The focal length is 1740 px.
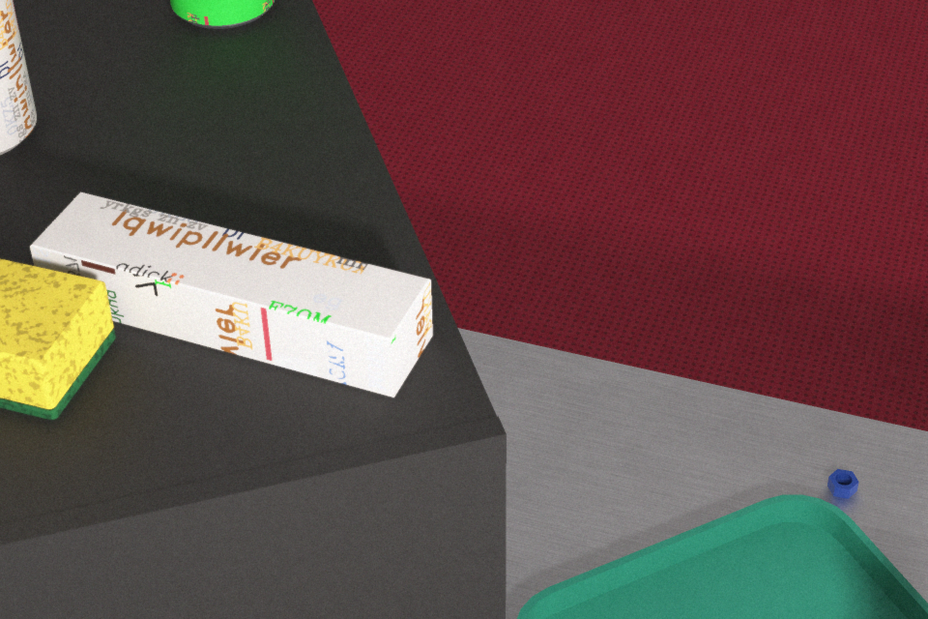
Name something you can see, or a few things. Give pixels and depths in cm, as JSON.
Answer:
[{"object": "nut", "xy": [845, 479], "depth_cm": 130.4}]

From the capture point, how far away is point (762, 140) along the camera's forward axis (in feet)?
9.905

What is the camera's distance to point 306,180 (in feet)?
3.164

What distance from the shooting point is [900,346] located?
2613 mm

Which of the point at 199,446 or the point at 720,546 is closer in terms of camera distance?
the point at 199,446

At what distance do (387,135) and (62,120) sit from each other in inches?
80.51

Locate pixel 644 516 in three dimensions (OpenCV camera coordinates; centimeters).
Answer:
(13.3, 15.3, 128.3)

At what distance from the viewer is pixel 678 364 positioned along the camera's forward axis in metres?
2.591

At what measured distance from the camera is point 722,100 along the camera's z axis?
122.64 inches

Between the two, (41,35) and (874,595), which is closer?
(41,35)

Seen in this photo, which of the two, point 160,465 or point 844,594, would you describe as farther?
point 844,594

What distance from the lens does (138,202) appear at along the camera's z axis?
951 mm

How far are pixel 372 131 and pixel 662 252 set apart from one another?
59.1cm

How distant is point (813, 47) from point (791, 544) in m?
2.130

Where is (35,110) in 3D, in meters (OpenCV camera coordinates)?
(-0.246, -0.114, 0.999)

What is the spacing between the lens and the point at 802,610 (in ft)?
3.973

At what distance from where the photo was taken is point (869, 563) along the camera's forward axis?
1.228m
